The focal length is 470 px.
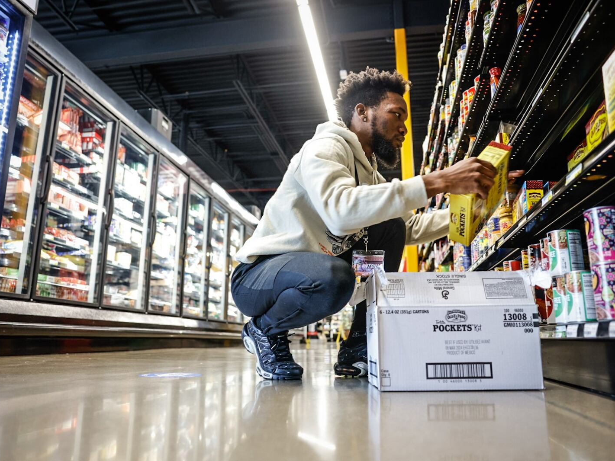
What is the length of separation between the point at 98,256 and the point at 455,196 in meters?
4.01

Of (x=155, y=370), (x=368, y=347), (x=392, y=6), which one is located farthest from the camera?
(x=392, y=6)

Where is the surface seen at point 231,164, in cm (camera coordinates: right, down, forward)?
(-214, -187, 1313)

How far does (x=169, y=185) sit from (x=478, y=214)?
18.4ft

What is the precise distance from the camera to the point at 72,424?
99 cm

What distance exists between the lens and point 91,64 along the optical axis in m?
7.39

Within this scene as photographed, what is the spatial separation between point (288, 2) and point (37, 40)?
3.94 meters

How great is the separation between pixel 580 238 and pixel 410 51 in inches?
285

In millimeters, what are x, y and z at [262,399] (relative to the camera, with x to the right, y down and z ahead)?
(-135, 512, 1413)

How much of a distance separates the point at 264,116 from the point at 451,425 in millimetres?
9629

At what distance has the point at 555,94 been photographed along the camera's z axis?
1.84 metres

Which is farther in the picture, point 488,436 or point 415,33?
point 415,33

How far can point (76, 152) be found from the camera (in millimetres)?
4552

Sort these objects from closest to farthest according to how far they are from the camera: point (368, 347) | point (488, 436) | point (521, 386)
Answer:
point (488, 436), point (521, 386), point (368, 347)

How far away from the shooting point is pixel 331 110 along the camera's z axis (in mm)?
7547

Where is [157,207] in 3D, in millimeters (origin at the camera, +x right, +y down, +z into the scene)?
(-1993, -303, 6221)

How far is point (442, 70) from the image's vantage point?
4112 mm

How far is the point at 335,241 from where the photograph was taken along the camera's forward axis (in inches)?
81.8

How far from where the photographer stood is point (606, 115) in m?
1.53

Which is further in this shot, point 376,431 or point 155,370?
point 155,370

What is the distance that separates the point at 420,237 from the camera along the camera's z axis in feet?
8.05

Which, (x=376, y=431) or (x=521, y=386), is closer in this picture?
(x=376, y=431)

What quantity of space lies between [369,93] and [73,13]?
6308 millimetres
